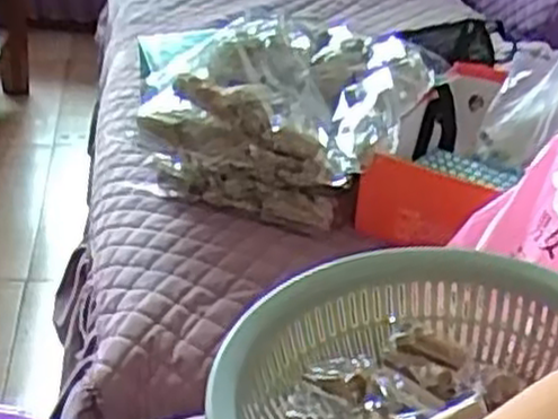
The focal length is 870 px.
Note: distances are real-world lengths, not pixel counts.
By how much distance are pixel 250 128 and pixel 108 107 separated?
419 mm

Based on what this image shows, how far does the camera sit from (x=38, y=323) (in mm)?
1471

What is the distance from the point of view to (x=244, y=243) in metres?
0.865

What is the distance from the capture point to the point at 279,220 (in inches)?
34.96

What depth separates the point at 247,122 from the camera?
0.864 m

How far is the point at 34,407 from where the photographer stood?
1324 millimetres

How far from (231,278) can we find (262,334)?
0.744 ft

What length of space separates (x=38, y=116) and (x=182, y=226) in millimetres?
1304

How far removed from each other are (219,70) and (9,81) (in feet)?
4.369

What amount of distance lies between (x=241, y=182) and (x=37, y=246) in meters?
0.908

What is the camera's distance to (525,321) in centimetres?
62.7

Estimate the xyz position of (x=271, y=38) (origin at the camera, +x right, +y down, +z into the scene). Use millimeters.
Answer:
(-8, -178, 917)

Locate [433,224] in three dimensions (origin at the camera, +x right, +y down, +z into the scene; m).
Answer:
(0.151, 0.014, 0.848)

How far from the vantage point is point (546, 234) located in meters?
0.682

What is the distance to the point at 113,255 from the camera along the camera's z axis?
89.4 centimetres

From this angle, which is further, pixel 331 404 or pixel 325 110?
pixel 325 110

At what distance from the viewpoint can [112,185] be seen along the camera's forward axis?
1.019 m

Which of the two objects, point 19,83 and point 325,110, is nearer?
point 325,110

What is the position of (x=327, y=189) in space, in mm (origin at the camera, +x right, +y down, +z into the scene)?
(47, -19, 841)

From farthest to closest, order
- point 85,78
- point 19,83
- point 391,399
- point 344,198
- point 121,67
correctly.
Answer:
1. point 85,78
2. point 19,83
3. point 121,67
4. point 344,198
5. point 391,399

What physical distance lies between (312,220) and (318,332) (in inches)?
9.55

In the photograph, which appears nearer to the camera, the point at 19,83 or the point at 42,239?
the point at 42,239

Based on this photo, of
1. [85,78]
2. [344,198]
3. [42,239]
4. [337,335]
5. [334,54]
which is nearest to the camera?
[337,335]
